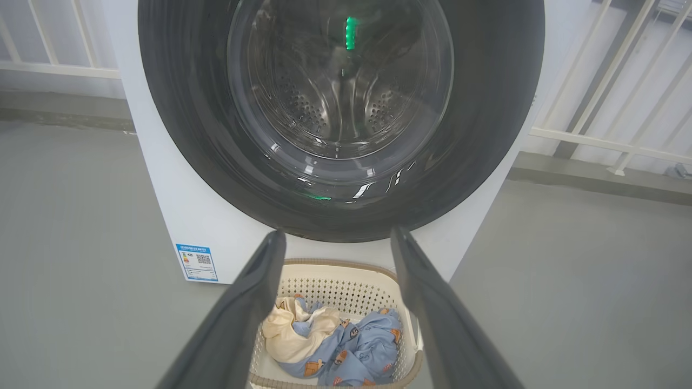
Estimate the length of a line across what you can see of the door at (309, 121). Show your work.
Physical size ≈ 46.9 cm
Edge pixels: (162, 121), (523, 121)
Apparent size = 523 - 162 = 361 px
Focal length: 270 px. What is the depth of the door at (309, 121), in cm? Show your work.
Depth = focal length × physical size / apparent size = 270 × 46.9 / 361 = 35.1 cm
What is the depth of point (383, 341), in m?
0.433
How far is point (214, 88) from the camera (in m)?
0.351
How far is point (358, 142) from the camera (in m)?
0.441
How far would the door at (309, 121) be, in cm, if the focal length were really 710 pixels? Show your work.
Depth = focal length × physical size / apparent size = 710 × 46.9 / 361 = 92.2 cm
